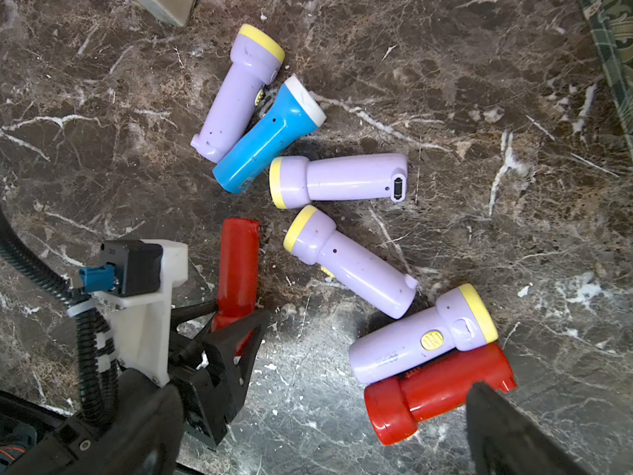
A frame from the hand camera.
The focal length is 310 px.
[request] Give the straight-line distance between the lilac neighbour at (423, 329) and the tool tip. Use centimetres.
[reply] Approx. 18.0 centimetres
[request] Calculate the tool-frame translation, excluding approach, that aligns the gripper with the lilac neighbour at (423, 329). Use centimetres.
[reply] Right: 8.1 centimetres and down: 9.5 centimetres
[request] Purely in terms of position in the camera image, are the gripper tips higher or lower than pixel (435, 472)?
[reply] Higher
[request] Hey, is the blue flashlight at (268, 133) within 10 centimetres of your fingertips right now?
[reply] No
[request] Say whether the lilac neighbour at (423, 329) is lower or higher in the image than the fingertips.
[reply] Higher
